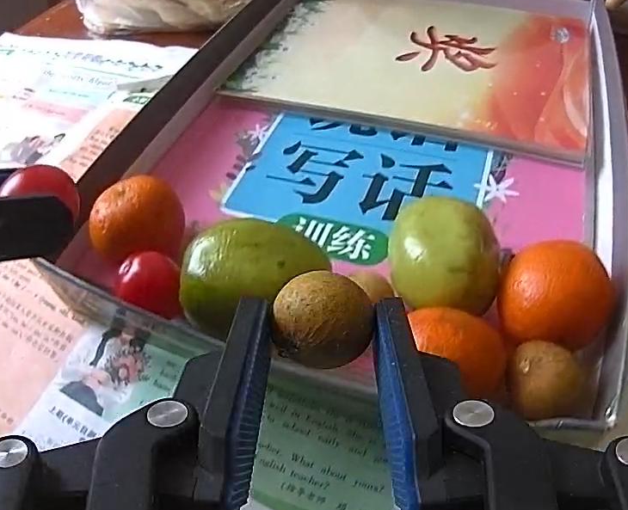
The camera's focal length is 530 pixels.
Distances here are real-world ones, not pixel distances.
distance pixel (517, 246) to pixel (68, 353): 19.6 centimetres
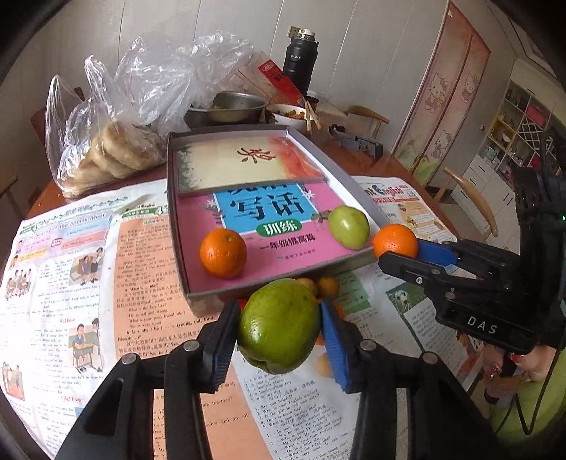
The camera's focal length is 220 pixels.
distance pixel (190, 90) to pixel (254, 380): 35.3 centimetres
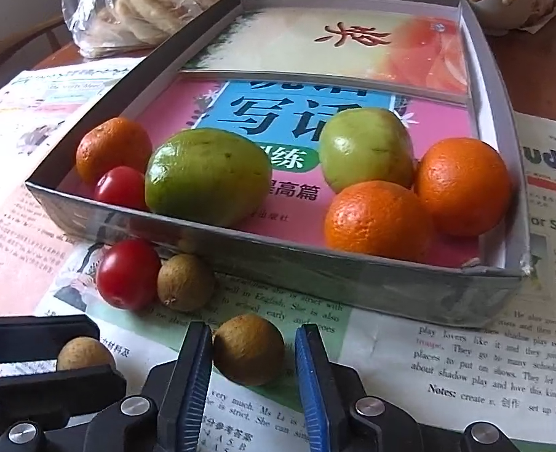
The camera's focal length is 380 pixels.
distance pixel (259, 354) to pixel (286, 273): 3.3 centimetres
